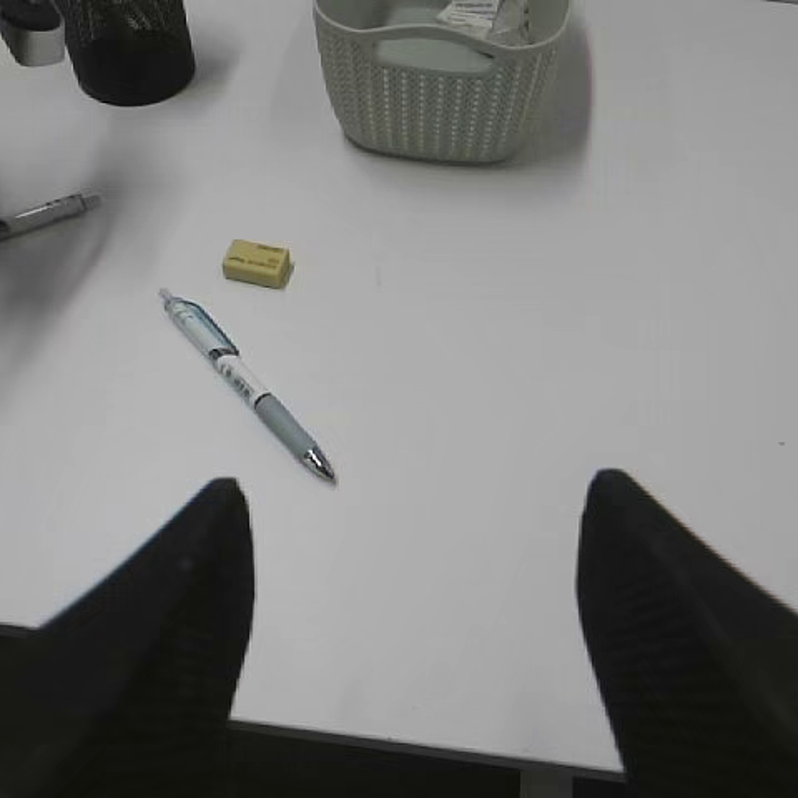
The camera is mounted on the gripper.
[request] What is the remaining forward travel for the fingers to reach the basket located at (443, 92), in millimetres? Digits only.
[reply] 384
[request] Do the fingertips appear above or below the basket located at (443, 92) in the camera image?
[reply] below
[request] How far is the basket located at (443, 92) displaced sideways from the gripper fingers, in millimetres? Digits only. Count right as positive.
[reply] +20
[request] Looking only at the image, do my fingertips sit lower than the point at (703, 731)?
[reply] no
